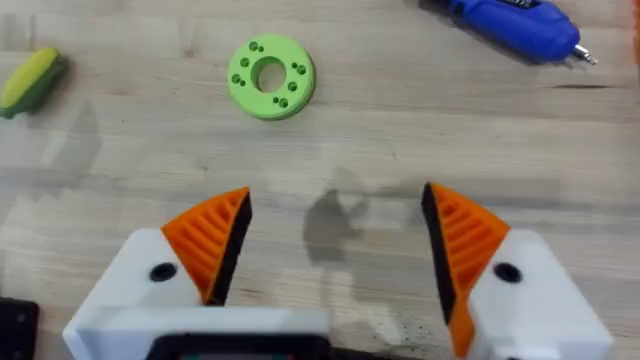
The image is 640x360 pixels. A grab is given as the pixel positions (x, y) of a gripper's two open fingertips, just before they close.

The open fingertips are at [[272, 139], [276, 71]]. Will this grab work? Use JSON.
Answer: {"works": true}

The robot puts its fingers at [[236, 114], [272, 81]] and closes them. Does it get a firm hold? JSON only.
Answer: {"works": true}

